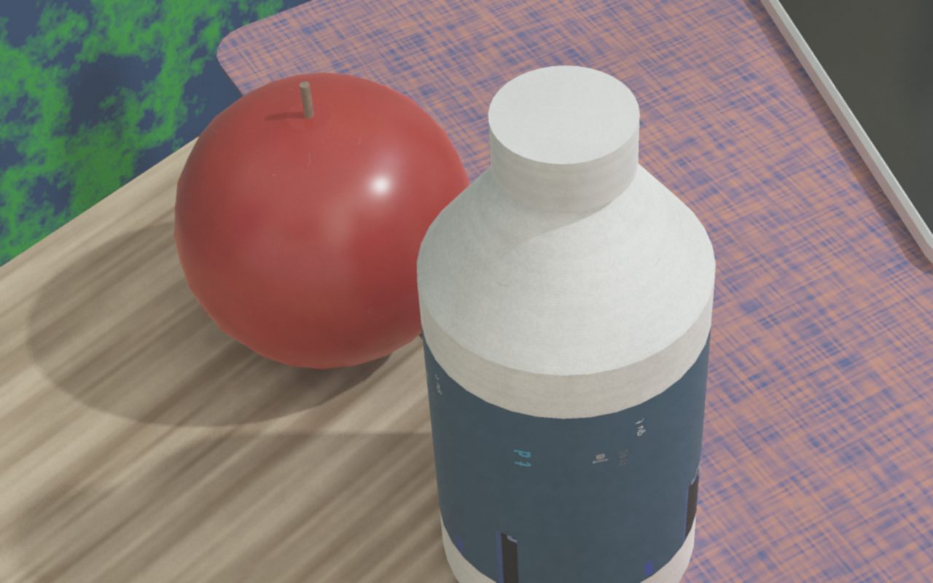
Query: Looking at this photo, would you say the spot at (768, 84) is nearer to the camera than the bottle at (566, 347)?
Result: No
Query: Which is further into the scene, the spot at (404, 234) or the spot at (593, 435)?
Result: The spot at (404, 234)
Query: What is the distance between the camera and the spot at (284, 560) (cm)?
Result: Approximately 44.3 cm
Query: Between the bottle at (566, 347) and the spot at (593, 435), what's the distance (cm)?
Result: Approximately 2.5 cm
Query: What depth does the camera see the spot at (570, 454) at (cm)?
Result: Approximately 37.0 cm
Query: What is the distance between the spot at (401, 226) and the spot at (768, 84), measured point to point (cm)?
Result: Approximately 17.5 cm
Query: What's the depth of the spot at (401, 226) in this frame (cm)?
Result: Approximately 43.9 cm
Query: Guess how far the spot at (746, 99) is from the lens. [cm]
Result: Approximately 55.7 cm
